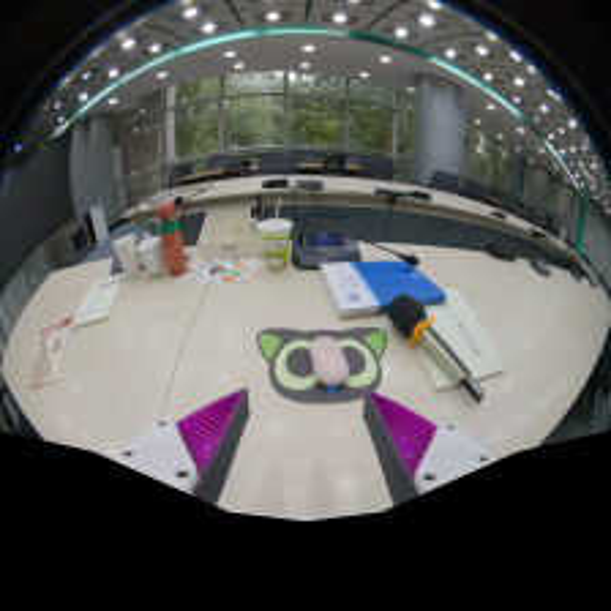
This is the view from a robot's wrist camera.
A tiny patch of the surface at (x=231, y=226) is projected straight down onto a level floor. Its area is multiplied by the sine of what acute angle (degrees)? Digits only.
60
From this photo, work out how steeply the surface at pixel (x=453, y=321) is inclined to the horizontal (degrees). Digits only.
3
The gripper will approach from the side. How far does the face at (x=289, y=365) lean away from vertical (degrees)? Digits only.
89
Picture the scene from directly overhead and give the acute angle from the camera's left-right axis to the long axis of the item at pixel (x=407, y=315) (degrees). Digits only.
58
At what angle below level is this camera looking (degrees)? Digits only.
39
